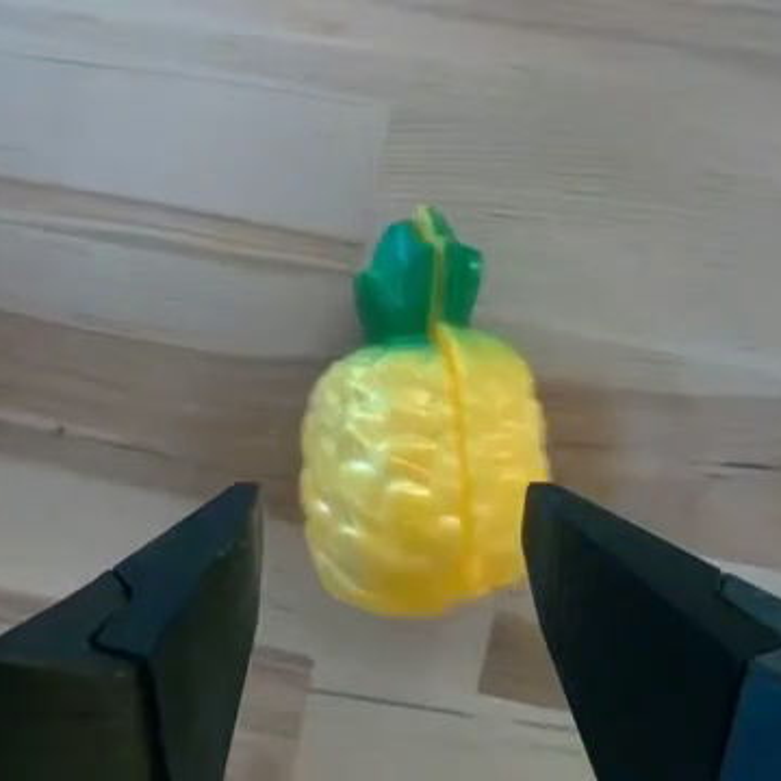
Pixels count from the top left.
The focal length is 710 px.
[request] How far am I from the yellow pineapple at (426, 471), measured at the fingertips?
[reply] 13 millimeters
